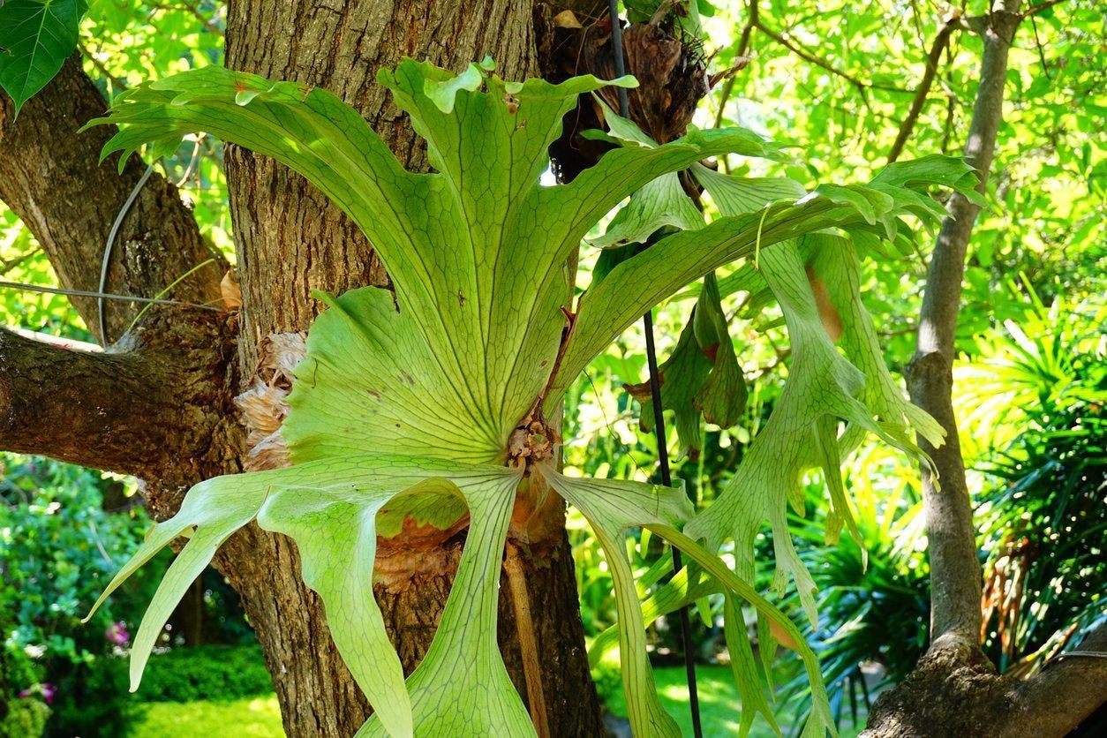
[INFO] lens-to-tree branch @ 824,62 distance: 8.7ft
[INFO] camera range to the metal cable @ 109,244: 5.7ft
